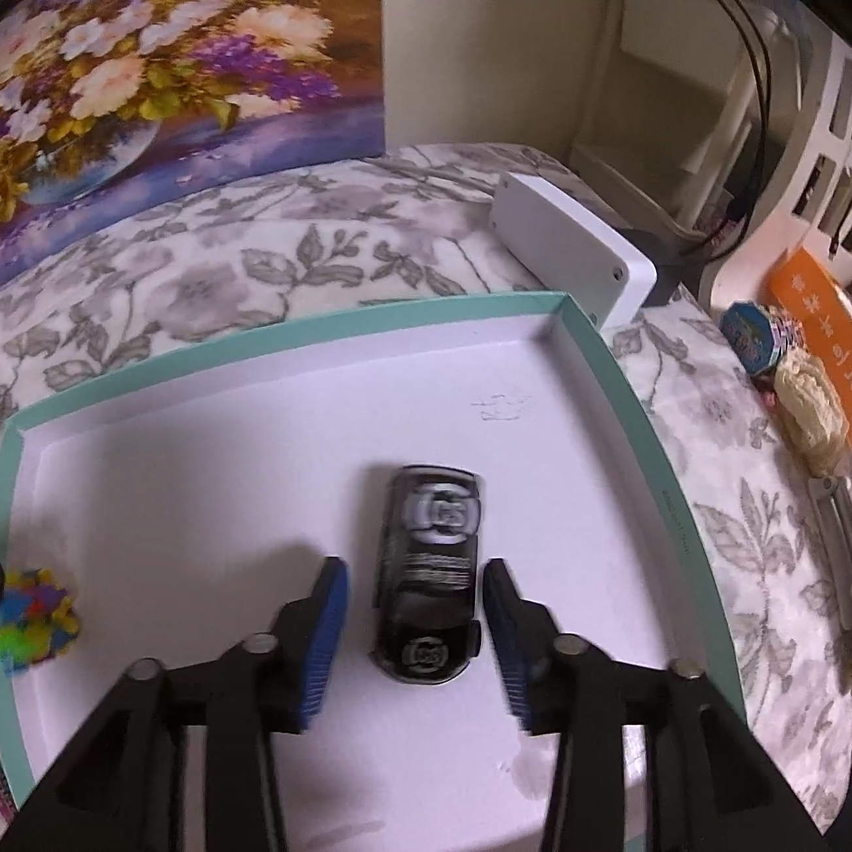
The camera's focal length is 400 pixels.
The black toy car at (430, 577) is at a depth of 11.1 cm.
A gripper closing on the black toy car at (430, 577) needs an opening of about 3.0 cm.
